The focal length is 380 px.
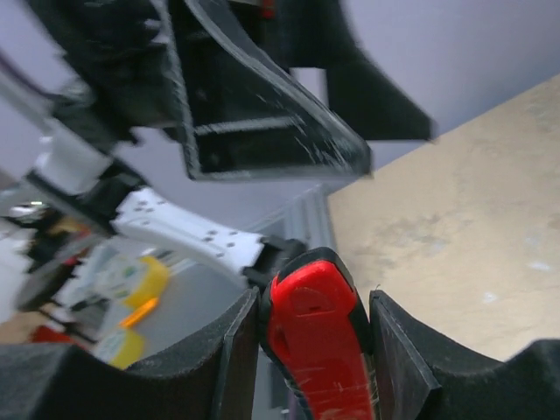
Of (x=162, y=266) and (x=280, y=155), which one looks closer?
(x=280, y=155)

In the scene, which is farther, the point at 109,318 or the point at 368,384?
the point at 109,318

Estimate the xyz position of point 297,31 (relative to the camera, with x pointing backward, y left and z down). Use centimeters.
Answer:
(-23.2, -1.1, -10.8)

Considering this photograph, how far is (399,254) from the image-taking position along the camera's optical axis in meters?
0.547

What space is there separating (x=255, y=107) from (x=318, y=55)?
10.4cm

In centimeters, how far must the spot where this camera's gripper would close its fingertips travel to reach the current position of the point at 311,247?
51.9

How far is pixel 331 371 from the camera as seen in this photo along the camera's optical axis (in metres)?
0.124

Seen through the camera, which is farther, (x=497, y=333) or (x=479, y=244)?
(x=479, y=244)

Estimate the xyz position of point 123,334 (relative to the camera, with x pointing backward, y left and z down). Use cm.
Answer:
(-75.2, 29.5, 23.8)

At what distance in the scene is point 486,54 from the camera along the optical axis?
59.9cm

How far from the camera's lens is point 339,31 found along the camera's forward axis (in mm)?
234

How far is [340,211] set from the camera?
2.261ft

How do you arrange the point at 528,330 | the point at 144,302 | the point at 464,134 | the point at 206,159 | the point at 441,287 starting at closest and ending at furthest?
the point at 206,159
the point at 528,330
the point at 441,287
the point at 464,134
the point at 144,302

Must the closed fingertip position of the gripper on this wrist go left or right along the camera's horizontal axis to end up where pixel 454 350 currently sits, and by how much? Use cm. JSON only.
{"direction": "right", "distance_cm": 2.1}

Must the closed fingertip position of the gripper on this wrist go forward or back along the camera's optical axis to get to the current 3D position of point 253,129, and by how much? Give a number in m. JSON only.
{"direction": "forward", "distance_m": 0.022}

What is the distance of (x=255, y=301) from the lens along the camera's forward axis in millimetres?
119

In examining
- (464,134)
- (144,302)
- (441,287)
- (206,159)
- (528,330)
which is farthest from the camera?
(144,302)

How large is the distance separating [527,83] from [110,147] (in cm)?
66.8

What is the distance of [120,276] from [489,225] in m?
0.749

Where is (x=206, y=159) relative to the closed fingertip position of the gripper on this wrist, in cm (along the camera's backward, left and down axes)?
(-3.4, 4.8, -5.1)

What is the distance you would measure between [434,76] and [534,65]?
6.89 inches

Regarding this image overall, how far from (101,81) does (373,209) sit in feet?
1.557

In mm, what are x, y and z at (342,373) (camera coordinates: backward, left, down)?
(-124, -21, 54)

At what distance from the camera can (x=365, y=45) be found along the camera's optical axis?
1.948 feet

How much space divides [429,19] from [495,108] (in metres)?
0.196

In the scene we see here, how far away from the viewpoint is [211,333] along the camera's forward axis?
0.094 meters

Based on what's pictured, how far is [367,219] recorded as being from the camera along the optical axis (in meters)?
0.635
